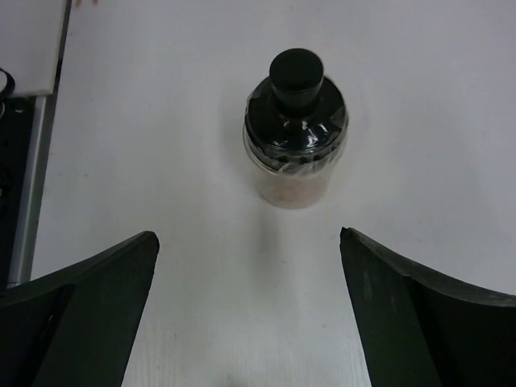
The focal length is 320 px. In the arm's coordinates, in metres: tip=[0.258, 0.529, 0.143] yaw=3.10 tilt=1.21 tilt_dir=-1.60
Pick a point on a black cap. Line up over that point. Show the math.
Black cap: pixel (296, 72)
Spot straight below the gripper: (256, 266)
Error right in the image ≈ 0.023 m
Error up in the image ≈ 0.068 m
Image right, in the arm's axes = (cos(yaw), sin(yaw)) = (cos(3.10), sin(3.10)) = (-0.999, 0.042)
Image up, in the arm's axes = (-sin(yaw), cos(yaw)) = (-0.042, -0.999)
Move = error right · image right + error up · image up = 0.023 · (-0.999, 0.042) + 0.068 · (-0.042, -0.999) = (-0.026, -0.067) m
New position = tip + move = (0.258, 0.529) + (-0.026, -0.067) = (0.232, 0.462) m
Distance to move = √((-0.026)² + (-0.067)²) = 0.072 m
Already lined up (within 0.02 m)? 0.072 ≥ 0.02, so no
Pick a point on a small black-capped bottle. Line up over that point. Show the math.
Small black-capped bottle: pixel (296, 113)
Spot straight below the gripper: (256, 266)
Error right in the image ≈ 0.024 m
Error up in the image ≈ 0.058 m
Image right, in the arm's axes = (cos(yaw), sin(yaw)) = (cos(3.10), sin(3.10)) = (-0.999, 0.042)
Image up, in the arm's axes = (-sin(yaw), cos(yaw)) = (-0.042, -0.999)
Move = error right · image right + error up · image up = 0.024 · (-0.999, 0.042) + 0.058 · (-0.042, -0.999) = (-0.026, -0.057) m
New position = tip + move = (0.258, 0.529) + (-0.026, -0.057) = (0.232, 0.472) m
Distance to move = √((-0.026)² + (-0.057)²) = 0.063 m
Already lined up (within 0.02 m)? 0.063 ≥ 0.02, so no
